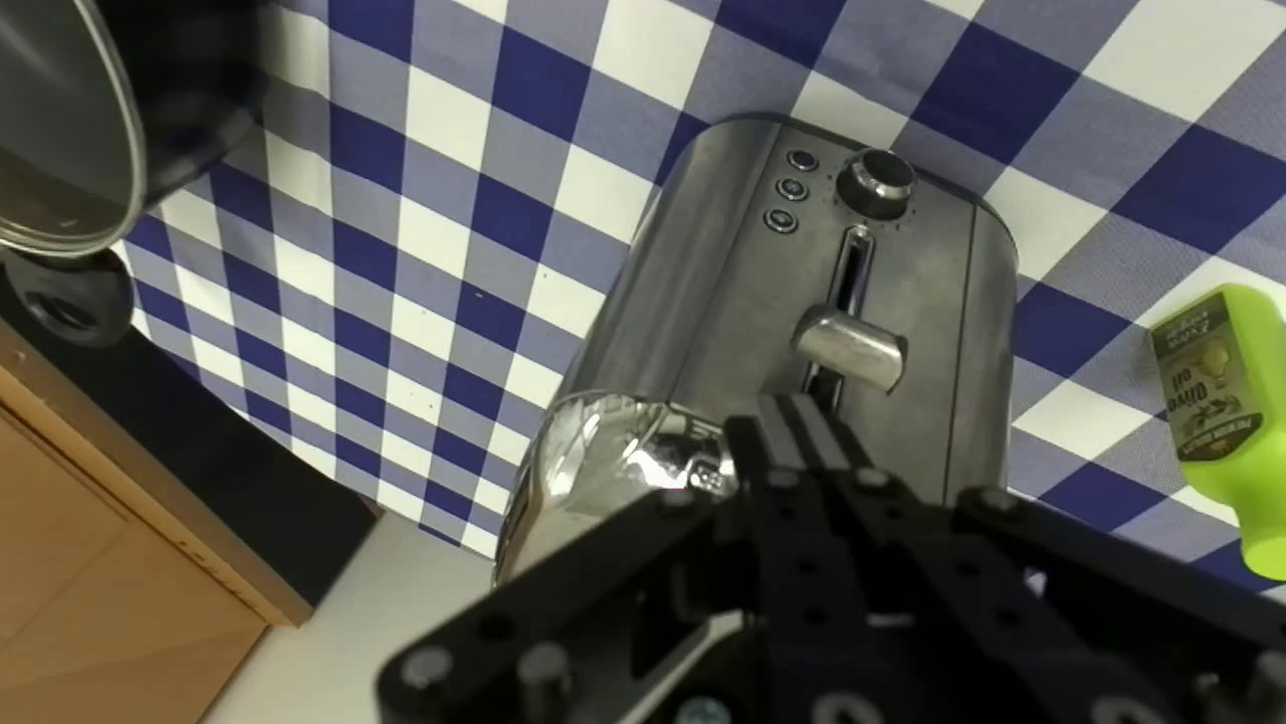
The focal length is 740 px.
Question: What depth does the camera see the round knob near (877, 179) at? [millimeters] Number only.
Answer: 264

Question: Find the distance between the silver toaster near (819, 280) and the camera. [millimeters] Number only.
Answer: 245

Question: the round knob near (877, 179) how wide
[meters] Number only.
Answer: 0.026

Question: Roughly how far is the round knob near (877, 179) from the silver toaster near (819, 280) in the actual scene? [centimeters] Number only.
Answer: 5.0

